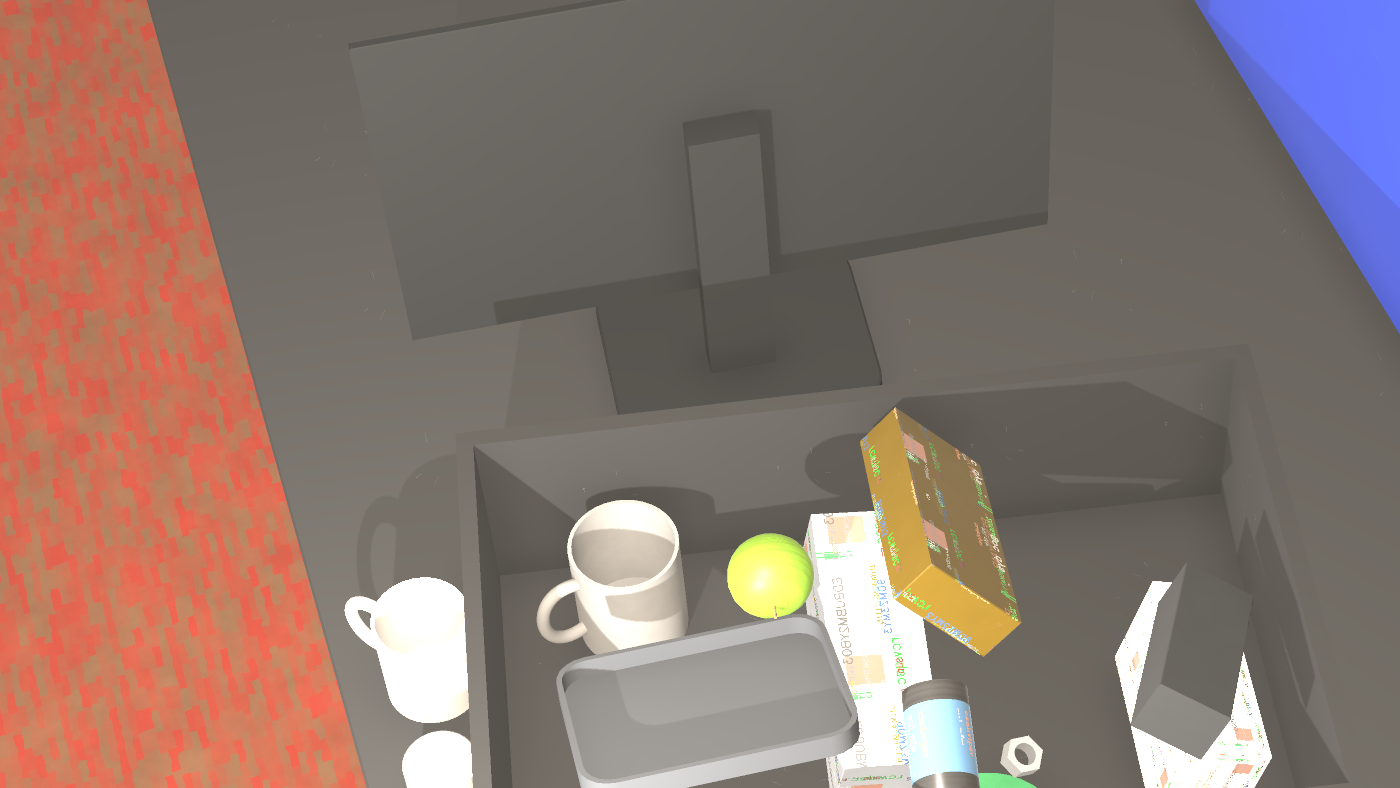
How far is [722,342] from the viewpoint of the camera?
245.1 centimetres

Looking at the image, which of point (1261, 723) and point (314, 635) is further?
point (314, 635)

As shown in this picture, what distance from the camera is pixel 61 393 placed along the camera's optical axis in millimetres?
3536

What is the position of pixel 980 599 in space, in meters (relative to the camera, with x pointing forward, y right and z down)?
(2.102, 0.197, 0.144)

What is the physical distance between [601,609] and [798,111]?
0.41m

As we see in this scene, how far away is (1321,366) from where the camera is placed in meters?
2.45

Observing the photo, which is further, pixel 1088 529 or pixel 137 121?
pixel 137 121

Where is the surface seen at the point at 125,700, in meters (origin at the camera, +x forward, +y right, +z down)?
(3.252, -0.623, 0.333)

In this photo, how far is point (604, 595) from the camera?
223.9 centimetres

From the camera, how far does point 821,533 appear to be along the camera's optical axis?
2.21 metres

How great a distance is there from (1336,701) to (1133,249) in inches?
23.74

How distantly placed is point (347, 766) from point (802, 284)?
36.67 inches

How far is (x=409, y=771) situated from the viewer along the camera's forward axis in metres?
2.19

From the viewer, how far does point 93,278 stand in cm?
365.0

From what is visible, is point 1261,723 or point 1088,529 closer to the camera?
point 1261,723

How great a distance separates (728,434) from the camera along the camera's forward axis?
2259 millimetres

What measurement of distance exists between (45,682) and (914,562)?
1473 mm
